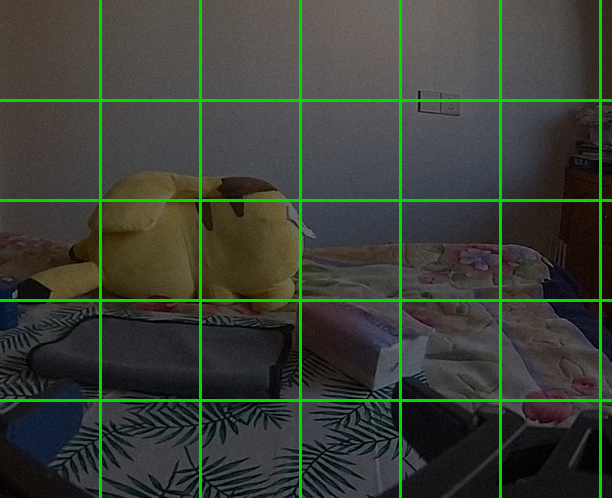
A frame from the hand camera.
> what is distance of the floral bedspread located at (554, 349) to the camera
The depth is 0.626 meters.
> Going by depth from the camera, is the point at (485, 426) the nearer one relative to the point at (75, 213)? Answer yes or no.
yes
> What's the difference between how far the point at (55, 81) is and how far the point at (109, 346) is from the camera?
It's 1.077 meters farther away.
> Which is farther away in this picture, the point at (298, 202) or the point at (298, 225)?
The point at (298, 202), by depth.
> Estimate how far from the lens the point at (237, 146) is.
The point at (237, 146) sits about 1.659 meters away.
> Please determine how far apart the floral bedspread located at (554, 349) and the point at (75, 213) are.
Close to 1.722 meters.
